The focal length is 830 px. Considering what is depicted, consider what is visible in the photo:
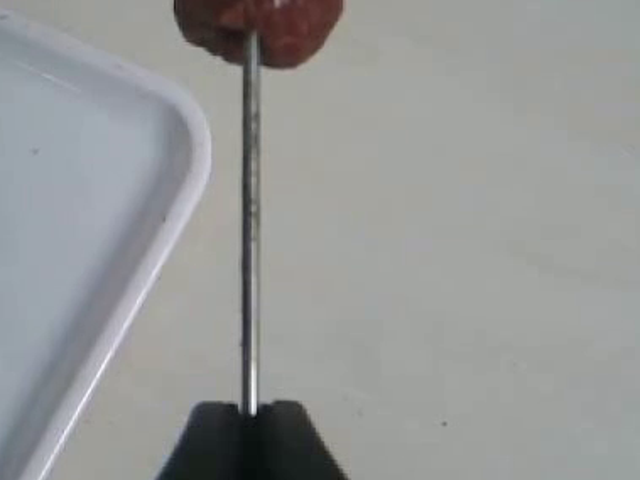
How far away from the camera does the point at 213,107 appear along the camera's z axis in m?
0.273

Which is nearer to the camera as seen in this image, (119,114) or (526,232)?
(526,232)

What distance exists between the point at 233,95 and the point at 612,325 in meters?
0.134

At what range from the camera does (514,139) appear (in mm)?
260

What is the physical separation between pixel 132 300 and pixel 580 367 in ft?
0.425

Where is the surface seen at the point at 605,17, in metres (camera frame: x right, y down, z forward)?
(0.088, -0.069, 0.269)

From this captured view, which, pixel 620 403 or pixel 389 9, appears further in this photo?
pixel 389 9

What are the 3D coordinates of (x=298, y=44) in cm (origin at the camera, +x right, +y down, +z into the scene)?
(-0.3, -2.6, 11.0)

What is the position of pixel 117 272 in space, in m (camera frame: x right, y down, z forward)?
(-0.063, 0.010, 0.256)

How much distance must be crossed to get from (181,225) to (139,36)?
0.241 ft

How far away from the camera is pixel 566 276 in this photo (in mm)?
247

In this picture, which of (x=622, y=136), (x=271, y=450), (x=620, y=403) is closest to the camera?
(x=271, y=450)

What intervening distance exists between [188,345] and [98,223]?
0.050 meters

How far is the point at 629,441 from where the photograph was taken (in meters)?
0.232

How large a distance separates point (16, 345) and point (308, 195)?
103 millimetres

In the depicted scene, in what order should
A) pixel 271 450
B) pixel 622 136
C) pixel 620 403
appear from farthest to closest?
pixel 622 136 > pixel 620 403 > pixel 271 450

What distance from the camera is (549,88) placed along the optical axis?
0.264 metres

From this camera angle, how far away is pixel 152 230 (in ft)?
0.848

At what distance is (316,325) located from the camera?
249mm

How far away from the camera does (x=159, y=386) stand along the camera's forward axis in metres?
0.247

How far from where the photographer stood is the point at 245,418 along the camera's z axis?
4.27 inches
